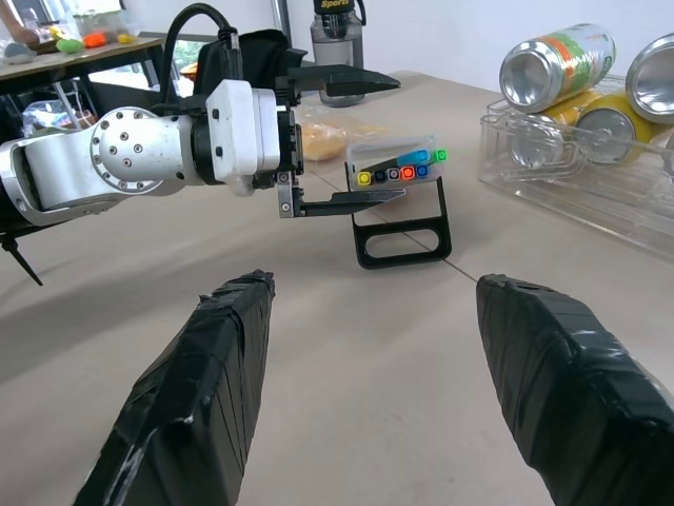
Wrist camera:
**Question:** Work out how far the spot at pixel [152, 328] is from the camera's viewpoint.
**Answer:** 31.7 centimetres

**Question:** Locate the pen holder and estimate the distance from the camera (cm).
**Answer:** [403, 229], 35.0 centimetres

